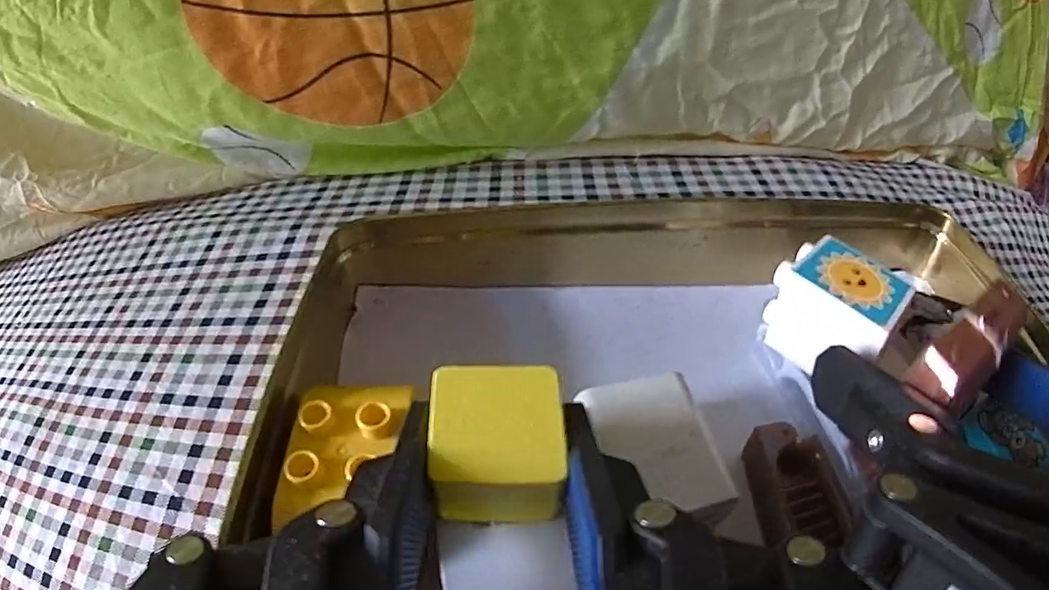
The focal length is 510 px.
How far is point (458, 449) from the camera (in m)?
0.099
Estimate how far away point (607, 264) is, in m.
0.198
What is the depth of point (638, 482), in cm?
9.0
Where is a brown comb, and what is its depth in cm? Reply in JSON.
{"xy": [802, 483], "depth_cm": 12.3}
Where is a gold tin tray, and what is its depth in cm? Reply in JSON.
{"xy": [595, 221], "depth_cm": 18.7}
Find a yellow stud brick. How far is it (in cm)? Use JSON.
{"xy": [339, 440], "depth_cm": 11.6}
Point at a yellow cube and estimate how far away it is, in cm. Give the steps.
Position in the image: (496, 440)
Edge pixels: (428, 444), (566, 444)
Span in the image = 566 − 428 = 138 px
Real span ≈ 2.8 cm
Distance = focal length × real span / span in the image = 510 × 2.8 / 138 = 10.3 cm
